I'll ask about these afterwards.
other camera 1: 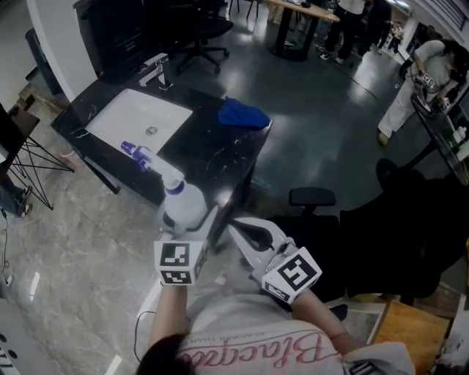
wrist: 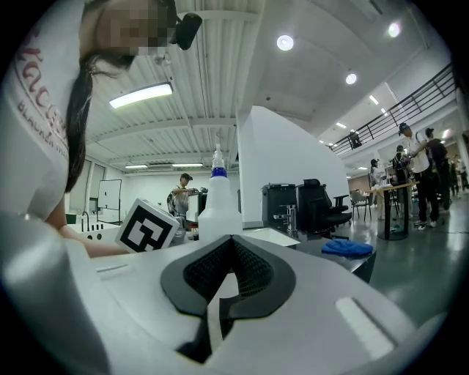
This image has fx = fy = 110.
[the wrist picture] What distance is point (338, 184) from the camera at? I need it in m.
approx. 2.63 metres
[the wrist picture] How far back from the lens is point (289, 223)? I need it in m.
approx. 0.65 metres
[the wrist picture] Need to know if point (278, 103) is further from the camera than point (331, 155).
yes
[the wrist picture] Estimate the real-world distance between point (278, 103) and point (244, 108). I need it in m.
approx. 4.50 metres
